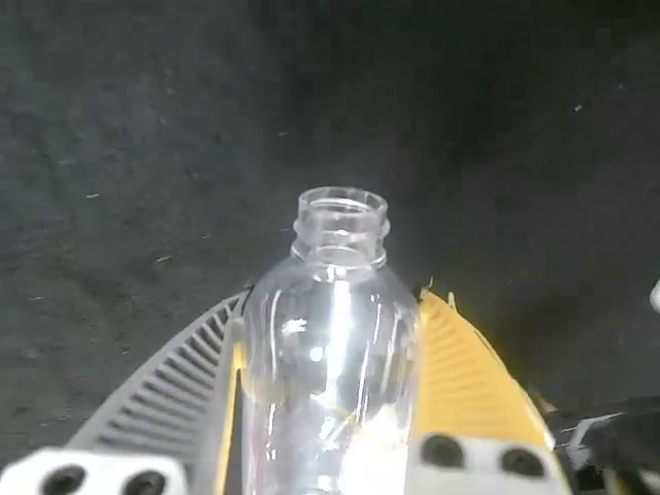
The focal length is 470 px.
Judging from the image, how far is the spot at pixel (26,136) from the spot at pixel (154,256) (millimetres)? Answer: 51mm
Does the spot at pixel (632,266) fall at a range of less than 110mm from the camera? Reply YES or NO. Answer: NO
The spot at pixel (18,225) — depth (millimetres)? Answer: 145mm
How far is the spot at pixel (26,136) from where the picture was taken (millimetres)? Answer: 130mm
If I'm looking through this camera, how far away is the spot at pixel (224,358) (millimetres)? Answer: 106mm
